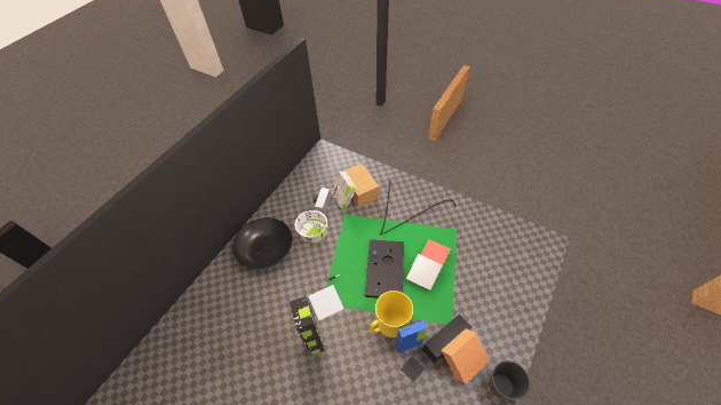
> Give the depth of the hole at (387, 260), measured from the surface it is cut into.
0.010 m.
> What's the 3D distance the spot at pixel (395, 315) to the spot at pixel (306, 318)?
0.326 m.
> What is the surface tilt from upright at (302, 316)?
90°.
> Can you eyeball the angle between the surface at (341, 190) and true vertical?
28°.
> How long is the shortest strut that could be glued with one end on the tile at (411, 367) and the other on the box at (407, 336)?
0.020 m.
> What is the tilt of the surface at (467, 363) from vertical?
46°.
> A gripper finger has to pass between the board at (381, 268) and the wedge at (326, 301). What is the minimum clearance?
0.071 m.
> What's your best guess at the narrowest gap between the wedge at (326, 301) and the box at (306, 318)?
0.020 m.
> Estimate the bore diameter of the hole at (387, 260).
0.035 m.
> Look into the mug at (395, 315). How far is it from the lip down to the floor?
0.118 m.
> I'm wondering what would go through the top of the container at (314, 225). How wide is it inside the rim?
0.097 m.
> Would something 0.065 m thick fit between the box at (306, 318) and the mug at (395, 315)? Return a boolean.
True
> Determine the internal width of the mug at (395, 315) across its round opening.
0.094 m.
